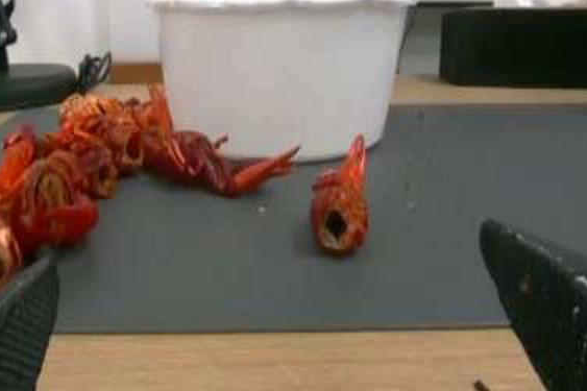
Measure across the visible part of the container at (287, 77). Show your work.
True size ≈ 17.9 cm
Opposite edges: (164, 77), (394, 77)
Size in pixels = 394 - 164 = 230 px
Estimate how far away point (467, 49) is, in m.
0.671
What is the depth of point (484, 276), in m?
0.232
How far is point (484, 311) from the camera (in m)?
0.208
